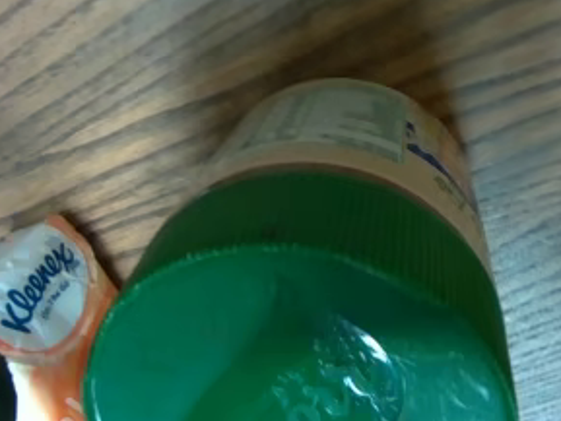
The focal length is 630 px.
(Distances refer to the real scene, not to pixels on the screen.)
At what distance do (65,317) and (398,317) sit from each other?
0.371ft

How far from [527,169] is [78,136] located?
121 mm

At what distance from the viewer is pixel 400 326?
85 millimetres

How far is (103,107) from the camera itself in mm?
172

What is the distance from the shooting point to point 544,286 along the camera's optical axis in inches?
6.75

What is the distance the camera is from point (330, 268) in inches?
3.28

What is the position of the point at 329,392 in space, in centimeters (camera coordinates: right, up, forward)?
(0.7, -2.5, 9.1)

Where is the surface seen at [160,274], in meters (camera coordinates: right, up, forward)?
(-0.016, -0.009, 0.089)

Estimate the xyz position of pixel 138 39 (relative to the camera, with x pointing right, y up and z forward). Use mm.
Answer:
(-36, 44, 161)

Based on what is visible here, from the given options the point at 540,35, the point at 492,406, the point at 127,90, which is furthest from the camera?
the point at 127,90

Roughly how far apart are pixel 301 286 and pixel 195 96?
0.306ft

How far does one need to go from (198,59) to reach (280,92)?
2.4 centimetres

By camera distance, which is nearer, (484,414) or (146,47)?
(484,414)

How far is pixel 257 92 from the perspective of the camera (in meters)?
0.162

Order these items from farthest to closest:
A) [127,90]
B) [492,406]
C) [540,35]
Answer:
[127,90] > [540,35] > [492,406]

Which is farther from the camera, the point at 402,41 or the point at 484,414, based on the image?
the point at 402,41

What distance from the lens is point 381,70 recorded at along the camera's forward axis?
15.3 centimetres

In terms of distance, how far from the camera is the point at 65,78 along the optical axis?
0.170 m

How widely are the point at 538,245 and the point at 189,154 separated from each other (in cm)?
9.8

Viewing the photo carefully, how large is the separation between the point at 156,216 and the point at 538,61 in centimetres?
11.1

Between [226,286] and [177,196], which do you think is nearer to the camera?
[226,286]

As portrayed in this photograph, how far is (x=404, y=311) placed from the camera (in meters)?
0.084

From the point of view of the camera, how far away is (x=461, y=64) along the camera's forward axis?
149mm
